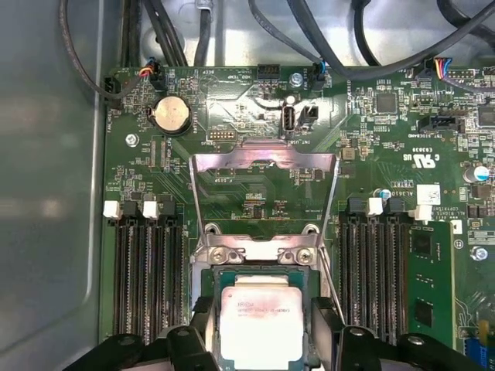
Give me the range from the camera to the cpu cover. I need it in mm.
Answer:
~171 mm
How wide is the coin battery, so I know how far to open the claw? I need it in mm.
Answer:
~22 mm
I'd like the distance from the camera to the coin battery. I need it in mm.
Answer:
~172 mm
